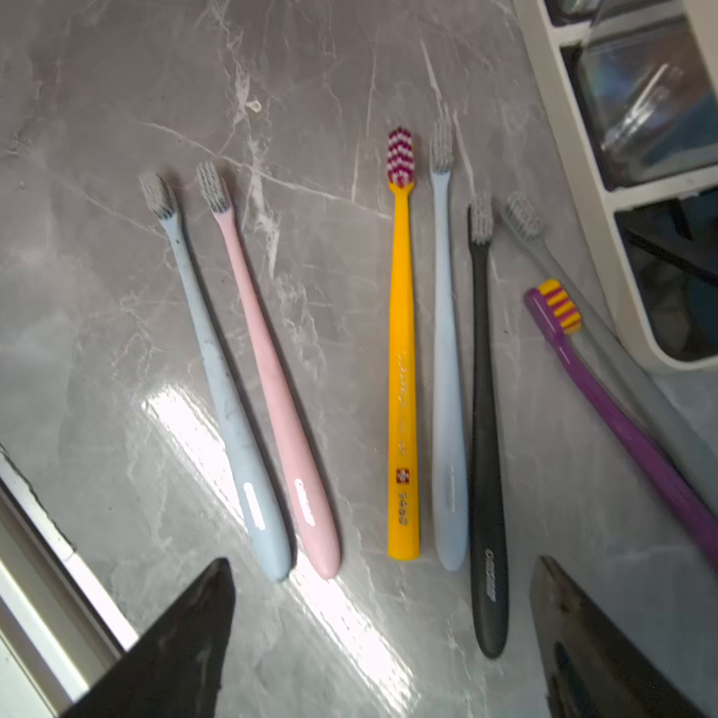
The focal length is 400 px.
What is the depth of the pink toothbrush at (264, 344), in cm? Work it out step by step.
Actual size ≈ 18.0 cm
Edges: (215, 166), (329, 579)
Apparent size = √((329 - 215)² + (579 - 166)²) = 428 px
Depth = focal length · actual size / apparent size = 400 · 18.0 / 428 = 16.8 cm
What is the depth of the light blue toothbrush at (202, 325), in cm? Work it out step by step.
Actual size ≈ 18.0 cm
Edges: (155, 174), (282, 579)
Apparent size = √((282 - 155)² + (579 - 174)²) = 424 px
Depth = focal length · actual size / apparent size = 400 · 18.0 / 424 = 17.0 cm
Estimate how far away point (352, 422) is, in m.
0.184
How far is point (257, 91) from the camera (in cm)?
20.8
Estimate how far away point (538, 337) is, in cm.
18.5
